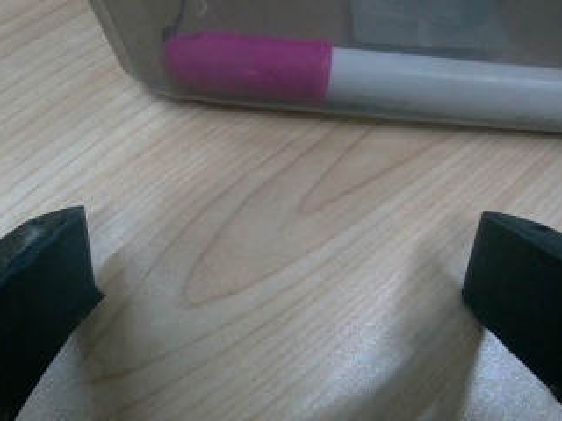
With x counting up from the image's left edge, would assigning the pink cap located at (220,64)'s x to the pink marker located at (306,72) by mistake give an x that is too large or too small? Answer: too small
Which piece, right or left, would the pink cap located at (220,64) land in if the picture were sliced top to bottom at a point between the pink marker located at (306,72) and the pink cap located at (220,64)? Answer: left
